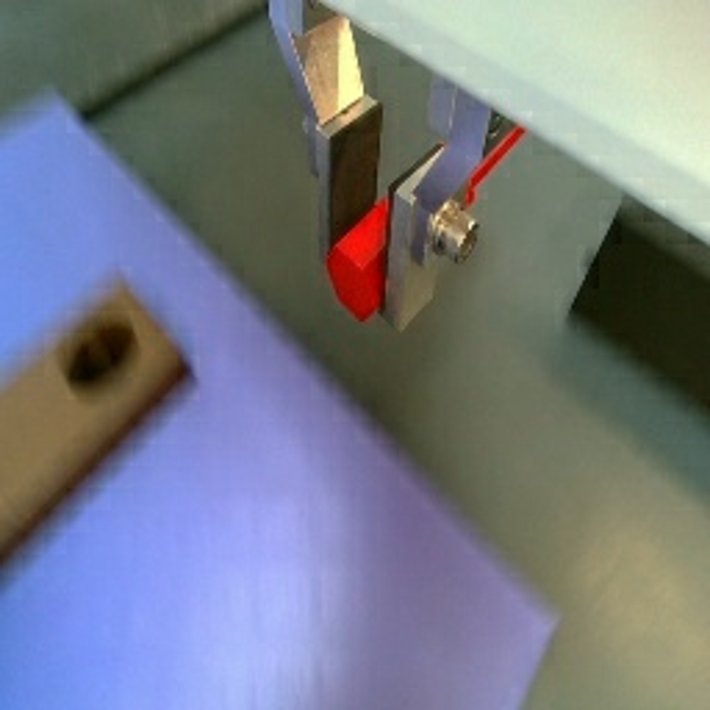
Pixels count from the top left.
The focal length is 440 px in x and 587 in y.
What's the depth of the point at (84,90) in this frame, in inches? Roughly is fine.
~10 in
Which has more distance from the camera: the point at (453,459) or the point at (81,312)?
the point at (453,459)
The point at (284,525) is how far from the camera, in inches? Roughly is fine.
~4 in
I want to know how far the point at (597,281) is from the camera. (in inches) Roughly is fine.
~7 in
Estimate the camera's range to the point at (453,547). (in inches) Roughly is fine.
~4 in
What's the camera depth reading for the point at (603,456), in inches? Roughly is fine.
~7 in
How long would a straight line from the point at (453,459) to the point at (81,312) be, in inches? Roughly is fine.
~5 in
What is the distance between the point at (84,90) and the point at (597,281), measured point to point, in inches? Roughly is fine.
~12 in
